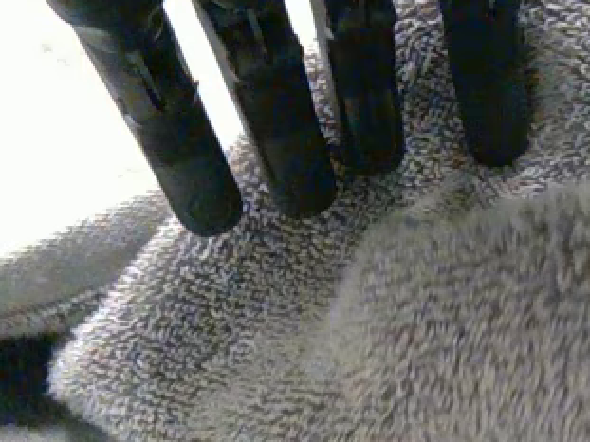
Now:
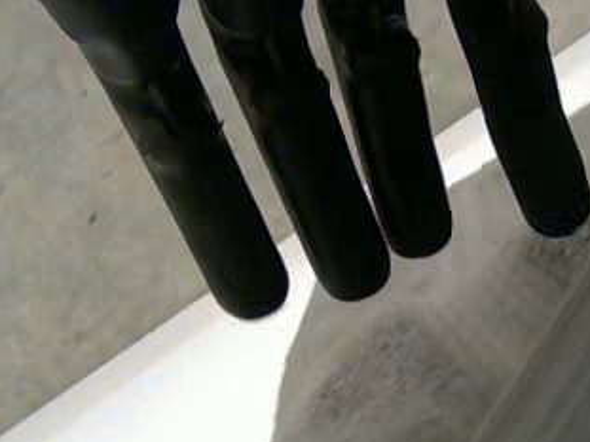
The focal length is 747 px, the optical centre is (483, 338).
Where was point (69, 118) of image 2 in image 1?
out of view
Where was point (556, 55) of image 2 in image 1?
hidden
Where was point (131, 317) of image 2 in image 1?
out of view
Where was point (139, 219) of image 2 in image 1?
out of view
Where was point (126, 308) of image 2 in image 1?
out of view
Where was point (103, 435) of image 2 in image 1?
out of view
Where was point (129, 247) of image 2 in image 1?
out of view
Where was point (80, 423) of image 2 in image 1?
out of view
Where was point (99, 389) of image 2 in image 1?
out of view
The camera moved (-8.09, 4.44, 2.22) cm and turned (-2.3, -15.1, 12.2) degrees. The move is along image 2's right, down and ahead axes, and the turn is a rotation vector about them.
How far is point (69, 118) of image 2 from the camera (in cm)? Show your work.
Match in image 1: out of view, so can't triangulate
Estimated depth ≈ 57.8 cm
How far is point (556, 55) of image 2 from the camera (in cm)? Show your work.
Match in image 1: hidden, so can't triangulate
Estimated depth ≈ 75.4 cm
